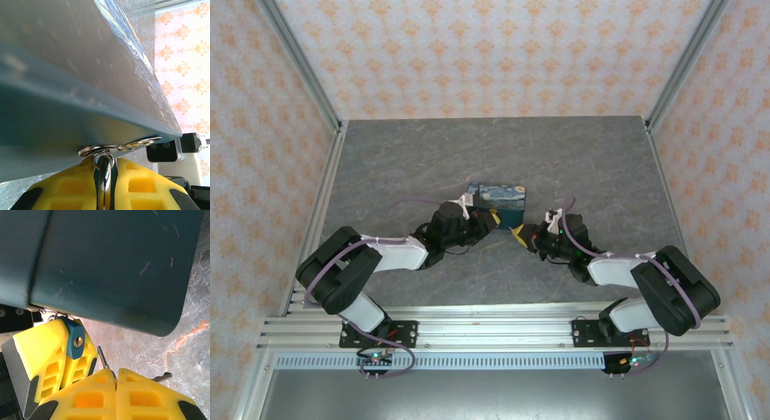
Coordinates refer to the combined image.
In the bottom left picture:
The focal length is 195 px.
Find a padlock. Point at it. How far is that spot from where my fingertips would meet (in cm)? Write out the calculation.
Where the fingertips would meet: pixel (118, 379), depth ≈ 9.3 cm
Padlock: pixel (73, 332), depth ≈ 13.0 cm
Ahead = object depth - fingertip depth = 13.0 - 9.3 = 3.7 cm
Right of the fingertips ≈ -3.0 cm
Down from the fingertips ≈ -1.7 cm
Distance = √(ahead² + right² + down²) = √(3.7² + (-3.0)² + (-1.7)²) = 5.1 cm
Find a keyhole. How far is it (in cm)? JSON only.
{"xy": [77, 343], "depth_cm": 13.7}
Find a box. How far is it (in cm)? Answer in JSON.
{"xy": [105, 252], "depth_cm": 7.4}
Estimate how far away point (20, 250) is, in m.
0.07
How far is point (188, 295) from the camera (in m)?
0.15
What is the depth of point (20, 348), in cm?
12.9
